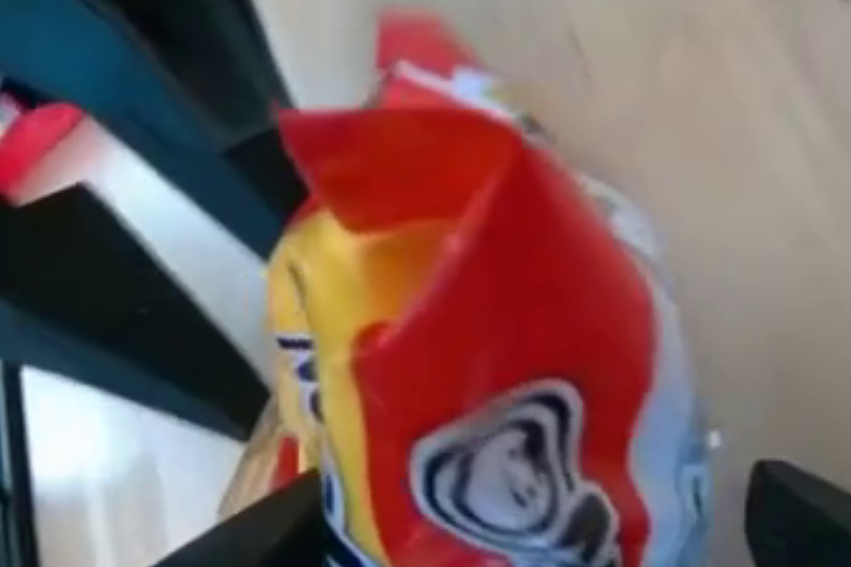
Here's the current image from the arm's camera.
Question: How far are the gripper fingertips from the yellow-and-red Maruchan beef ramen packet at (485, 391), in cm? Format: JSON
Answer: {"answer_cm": 4.2}

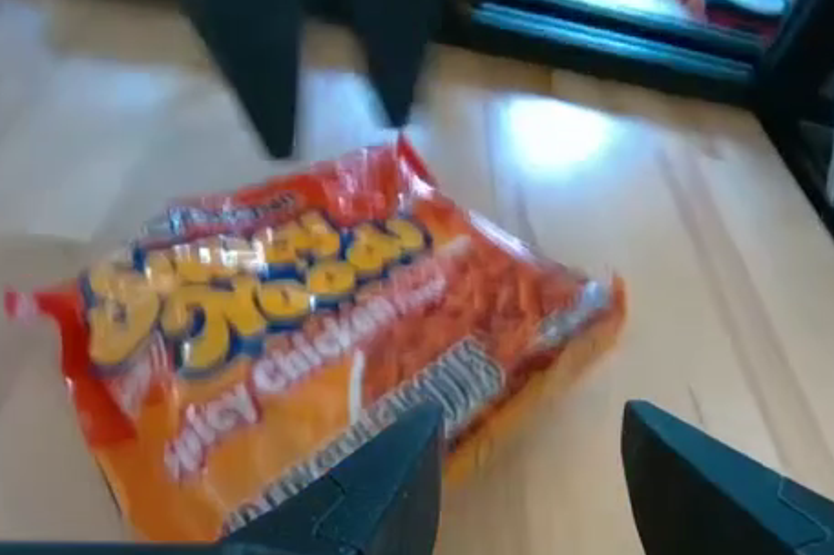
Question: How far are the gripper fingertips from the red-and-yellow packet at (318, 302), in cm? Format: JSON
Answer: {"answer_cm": 9.5}

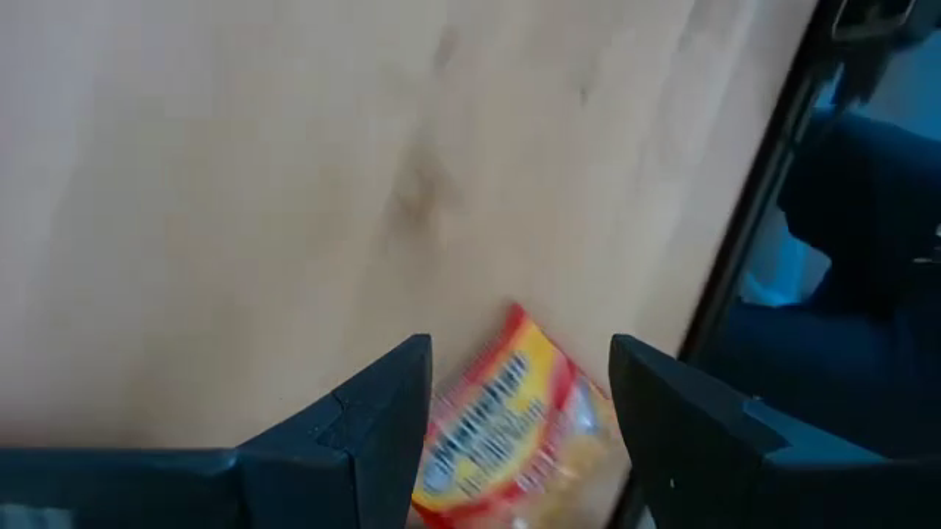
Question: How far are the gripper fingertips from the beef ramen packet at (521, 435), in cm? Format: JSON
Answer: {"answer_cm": 19.0}

